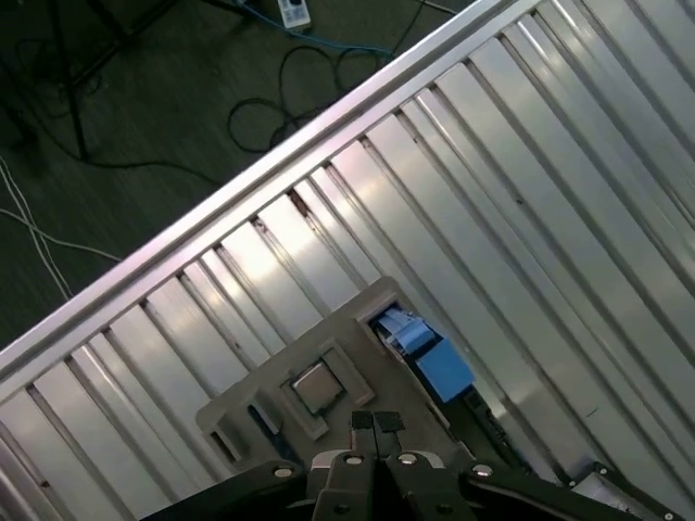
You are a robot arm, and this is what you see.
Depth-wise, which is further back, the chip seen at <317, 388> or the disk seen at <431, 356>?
the chip
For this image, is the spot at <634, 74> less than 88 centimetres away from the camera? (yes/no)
yes
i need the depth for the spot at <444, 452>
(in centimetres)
36.9 centimetres
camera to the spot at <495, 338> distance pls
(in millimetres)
383 millimetres
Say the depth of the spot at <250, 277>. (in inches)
14.9 inches
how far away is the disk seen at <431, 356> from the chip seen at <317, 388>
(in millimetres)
163 millimetres
